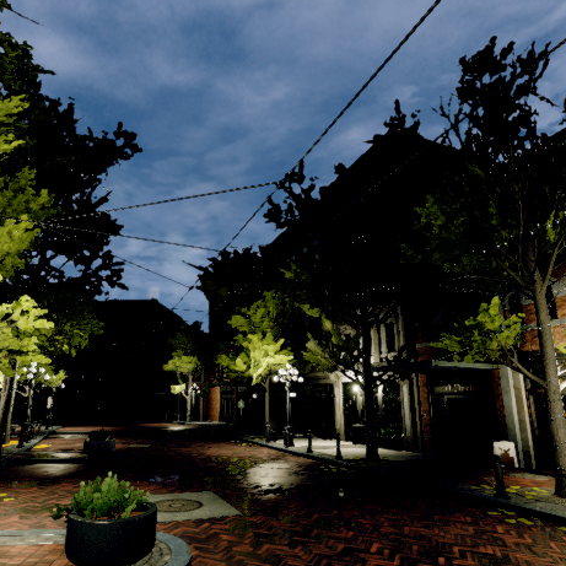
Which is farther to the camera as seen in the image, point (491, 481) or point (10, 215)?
point (491, 481)

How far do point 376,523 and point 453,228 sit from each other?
6.62 metres

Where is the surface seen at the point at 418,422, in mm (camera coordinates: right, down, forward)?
(5409, 5767, 16050)

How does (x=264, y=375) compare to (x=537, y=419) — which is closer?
(x=537, y=419)

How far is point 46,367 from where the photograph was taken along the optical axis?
83.5 ft

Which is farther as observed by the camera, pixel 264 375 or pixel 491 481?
pixel 264 375

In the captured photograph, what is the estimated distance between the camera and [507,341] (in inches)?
351

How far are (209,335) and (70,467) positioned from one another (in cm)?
3329

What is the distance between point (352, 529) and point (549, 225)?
7256 mm

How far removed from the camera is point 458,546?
5561 mm

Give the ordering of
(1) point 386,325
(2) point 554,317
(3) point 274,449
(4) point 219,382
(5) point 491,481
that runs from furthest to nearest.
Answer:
(4) point 219,382 → (1) point 386,325 → (3) point 274,449 → (2) point 554,317 → (5) point 491,481

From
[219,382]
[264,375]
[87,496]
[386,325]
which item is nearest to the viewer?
[87,496]

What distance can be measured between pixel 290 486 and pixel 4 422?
14.1 m

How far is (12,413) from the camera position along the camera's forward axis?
40.7 m

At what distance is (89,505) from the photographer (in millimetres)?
4280

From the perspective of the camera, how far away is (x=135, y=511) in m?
4.66

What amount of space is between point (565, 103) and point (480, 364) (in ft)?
24.7

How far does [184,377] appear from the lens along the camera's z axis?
43828mm

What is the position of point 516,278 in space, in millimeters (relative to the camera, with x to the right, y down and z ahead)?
(5461, -51, 9813)

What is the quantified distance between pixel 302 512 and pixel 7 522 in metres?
5.06

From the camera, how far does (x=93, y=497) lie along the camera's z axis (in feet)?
13.7

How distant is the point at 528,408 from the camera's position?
41.4 ft

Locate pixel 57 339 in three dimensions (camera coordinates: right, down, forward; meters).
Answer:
(-11.39, 2.89, 18.69)
